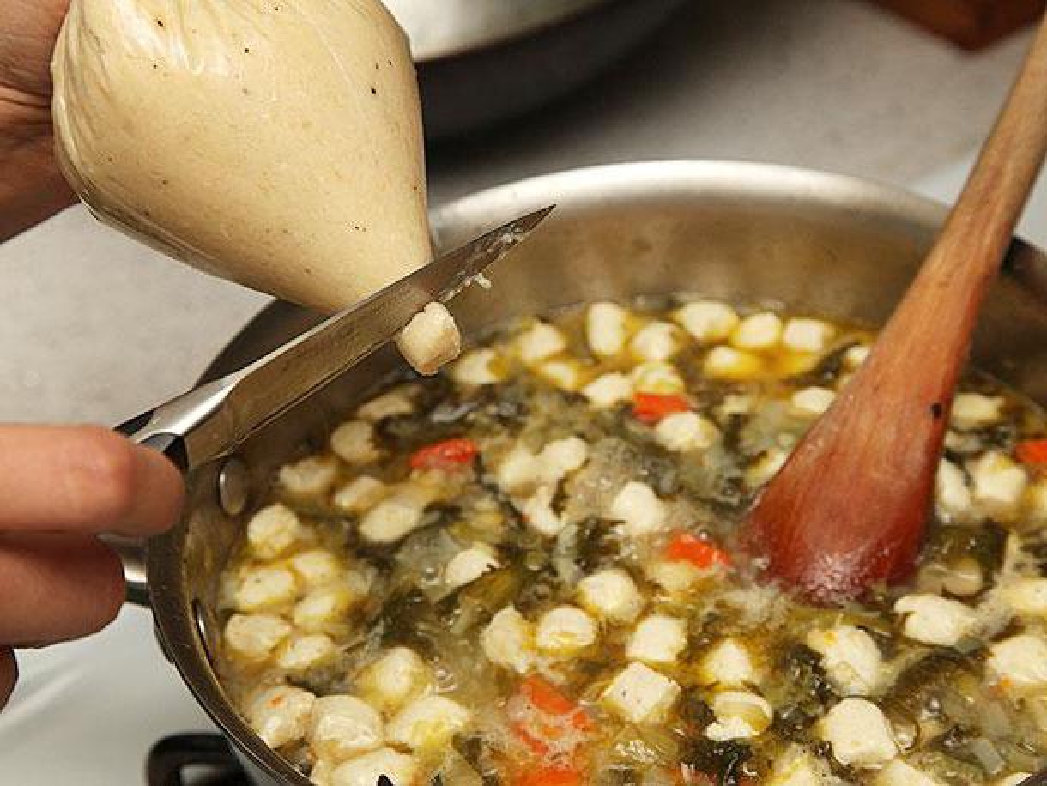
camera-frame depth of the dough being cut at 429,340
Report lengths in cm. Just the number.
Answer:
52.6
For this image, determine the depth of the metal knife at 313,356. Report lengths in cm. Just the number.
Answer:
51.8
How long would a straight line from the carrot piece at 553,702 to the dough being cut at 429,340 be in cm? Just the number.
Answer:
9.2
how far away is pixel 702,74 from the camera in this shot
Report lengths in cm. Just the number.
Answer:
82.8
